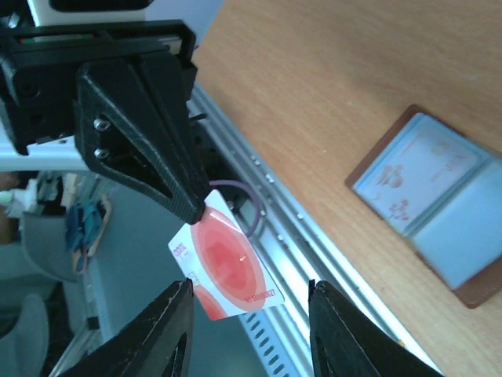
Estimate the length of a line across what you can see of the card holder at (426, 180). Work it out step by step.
Actual size ≈ 9.9 cm
Edge pixels: (409, 243), (496, 156)
Size in the image = √((496 - 409)² + (243 - 156)²) = 123 px
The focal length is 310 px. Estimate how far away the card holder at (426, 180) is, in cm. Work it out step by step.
Depth = focal length × actual size / size in the image = 310 × 9.9 / 123 = 25.0 cm
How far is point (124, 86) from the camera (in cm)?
13.3
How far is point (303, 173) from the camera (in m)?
0.378
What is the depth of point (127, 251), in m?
0.649
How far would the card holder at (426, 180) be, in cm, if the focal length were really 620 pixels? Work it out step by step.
Depth = focal length × actual size / size in the image = 620 × 9.9 / 123 = 49.9 cm
